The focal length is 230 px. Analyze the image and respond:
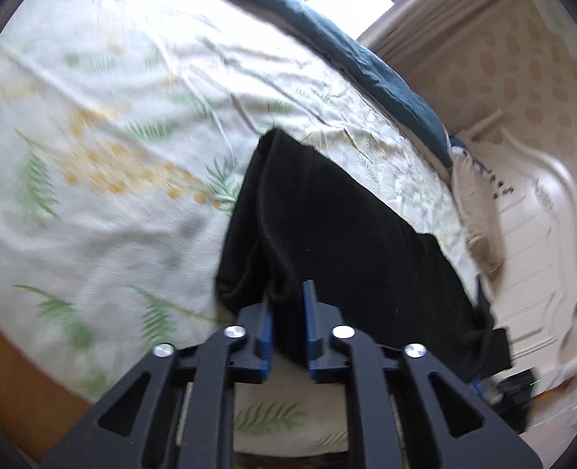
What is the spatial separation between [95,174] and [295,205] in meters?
0.128

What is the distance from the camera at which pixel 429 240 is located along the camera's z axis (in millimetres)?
299

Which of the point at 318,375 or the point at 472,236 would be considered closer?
the point at 318,375

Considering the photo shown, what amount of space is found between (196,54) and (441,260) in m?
0.434

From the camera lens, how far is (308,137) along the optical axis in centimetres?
23.8

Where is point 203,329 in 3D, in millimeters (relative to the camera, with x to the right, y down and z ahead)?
(-45, 50, 111)

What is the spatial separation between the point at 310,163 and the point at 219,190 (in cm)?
7.3

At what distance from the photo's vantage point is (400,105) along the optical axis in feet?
2.002

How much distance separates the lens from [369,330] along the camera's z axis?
16.1 centimetres

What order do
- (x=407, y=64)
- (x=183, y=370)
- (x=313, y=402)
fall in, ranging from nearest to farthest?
(x=183, y=370) < (x=313, y=402) < (x=407, y=64)

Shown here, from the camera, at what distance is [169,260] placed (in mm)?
112

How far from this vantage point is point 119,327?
8.4cm

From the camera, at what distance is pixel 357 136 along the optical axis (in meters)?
0.347

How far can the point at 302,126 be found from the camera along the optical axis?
24.3 cm

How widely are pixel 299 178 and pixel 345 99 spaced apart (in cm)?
38.4

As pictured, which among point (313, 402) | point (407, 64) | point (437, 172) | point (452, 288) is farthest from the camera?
point (407, 64)

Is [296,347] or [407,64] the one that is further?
[407,64]

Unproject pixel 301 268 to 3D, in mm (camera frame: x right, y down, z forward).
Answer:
(8, 21, 140)

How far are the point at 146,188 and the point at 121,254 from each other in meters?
0.041

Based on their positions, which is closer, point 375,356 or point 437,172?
point 375,356

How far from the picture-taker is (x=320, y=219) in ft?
0.549

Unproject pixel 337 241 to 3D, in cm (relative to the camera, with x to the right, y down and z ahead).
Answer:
(3.6, 0.5, 17.1)

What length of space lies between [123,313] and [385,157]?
46.0cm
